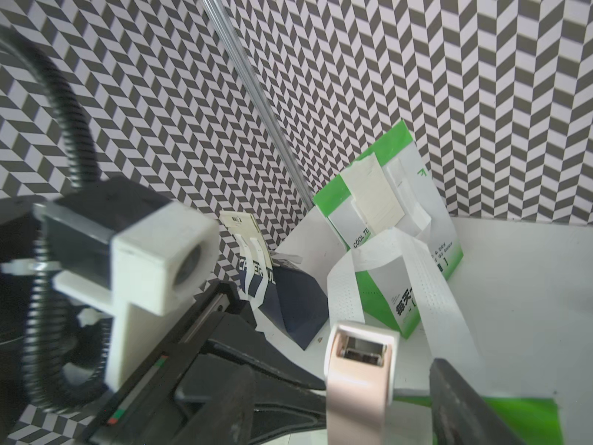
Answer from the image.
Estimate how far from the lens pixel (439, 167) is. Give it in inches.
19.9 in.
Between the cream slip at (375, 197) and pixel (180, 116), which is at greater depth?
Pixel (180, 116).
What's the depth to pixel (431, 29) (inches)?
15.3 in.
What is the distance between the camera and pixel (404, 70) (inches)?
17.7 in.
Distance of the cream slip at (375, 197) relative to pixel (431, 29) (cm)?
27.4 cm.
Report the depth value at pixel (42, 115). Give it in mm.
496 mm.
